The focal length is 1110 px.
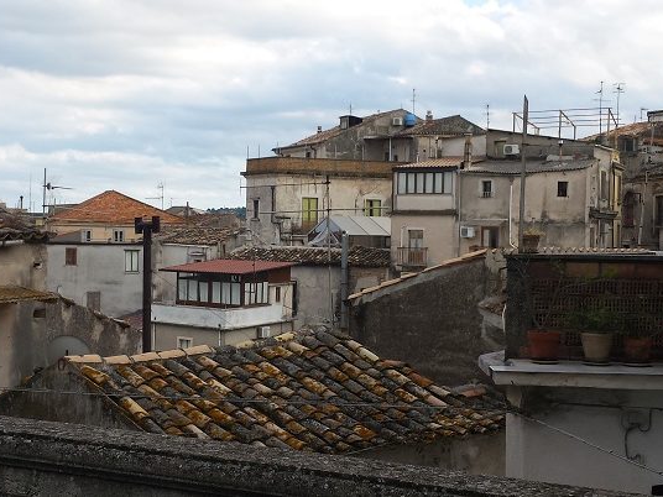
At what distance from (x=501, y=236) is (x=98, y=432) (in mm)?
43198

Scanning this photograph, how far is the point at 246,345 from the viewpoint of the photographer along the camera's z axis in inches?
487

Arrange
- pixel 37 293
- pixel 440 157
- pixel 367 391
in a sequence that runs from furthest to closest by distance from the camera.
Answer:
pixel 440 157 > pixel 37 293 > pixel 367 391

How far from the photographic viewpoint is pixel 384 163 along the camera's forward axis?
6236 cm

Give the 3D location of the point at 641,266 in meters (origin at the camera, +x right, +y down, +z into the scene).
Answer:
(2.52, 0.15, 9.36)

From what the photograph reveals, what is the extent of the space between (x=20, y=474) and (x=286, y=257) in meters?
40.5

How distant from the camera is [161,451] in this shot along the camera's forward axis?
313cm

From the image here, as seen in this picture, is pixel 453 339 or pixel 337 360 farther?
pixel 453 339

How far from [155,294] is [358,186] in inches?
851

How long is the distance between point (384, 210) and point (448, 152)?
27.0 ft

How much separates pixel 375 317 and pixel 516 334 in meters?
12.6

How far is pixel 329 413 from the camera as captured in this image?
35.8 feet

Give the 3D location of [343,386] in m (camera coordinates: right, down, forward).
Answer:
(0.12, 1.48, 11.97)

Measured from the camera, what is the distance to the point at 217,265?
123ft

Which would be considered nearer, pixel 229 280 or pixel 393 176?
pixel 229 280

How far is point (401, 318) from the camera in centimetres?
2170

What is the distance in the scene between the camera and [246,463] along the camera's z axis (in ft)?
9.98

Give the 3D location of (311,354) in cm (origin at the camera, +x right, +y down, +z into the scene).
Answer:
(-23, 119, 1255)

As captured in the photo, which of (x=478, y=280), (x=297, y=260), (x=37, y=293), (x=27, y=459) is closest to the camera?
(x=27, y=459)

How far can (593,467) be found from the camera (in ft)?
30.6

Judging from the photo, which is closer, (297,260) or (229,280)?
(229,280)

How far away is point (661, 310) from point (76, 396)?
5.03 metres

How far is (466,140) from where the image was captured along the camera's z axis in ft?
165
